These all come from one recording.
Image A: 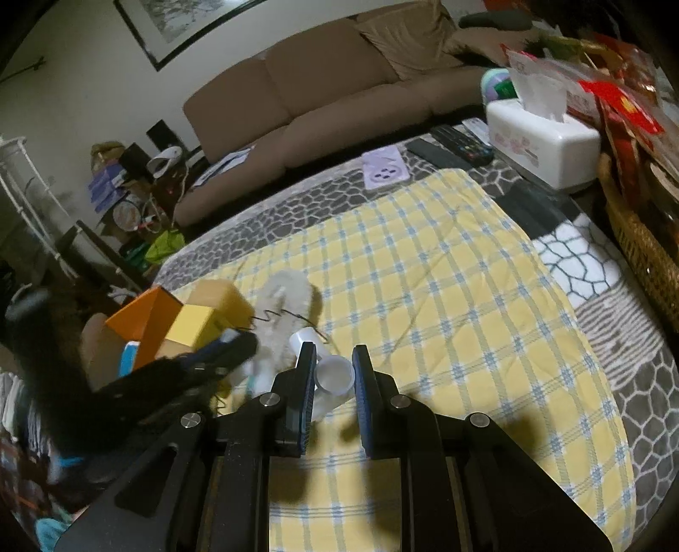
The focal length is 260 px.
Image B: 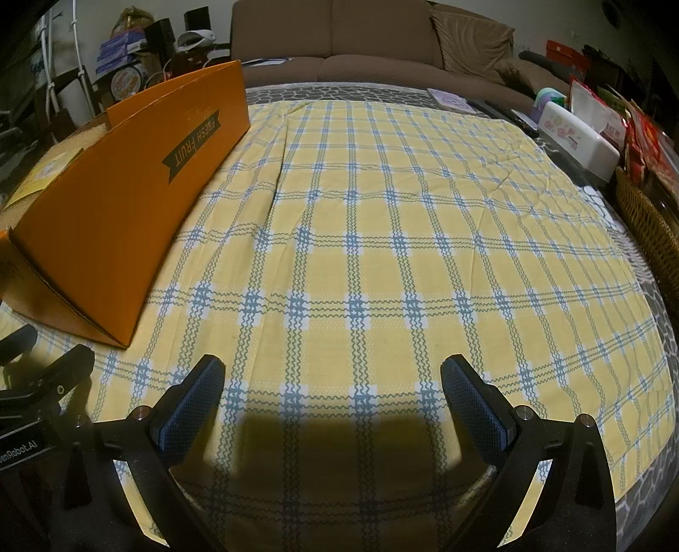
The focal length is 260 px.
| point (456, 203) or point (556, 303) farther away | Point (456, 203). |
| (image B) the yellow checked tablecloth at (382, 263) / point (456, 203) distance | 3 inches. |
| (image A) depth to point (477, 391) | 6 inches. |
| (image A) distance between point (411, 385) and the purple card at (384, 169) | 14 inches. |
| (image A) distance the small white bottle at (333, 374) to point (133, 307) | 15 inches. |
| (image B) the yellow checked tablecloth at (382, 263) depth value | 5 inches. |
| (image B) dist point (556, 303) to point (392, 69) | 42 inches. |
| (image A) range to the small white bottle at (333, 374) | 5 inches. |
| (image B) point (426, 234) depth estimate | 6 inches. |
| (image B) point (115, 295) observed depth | 4 inches. |
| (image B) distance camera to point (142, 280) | 5 inches. |
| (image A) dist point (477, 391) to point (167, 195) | 53 inches. |
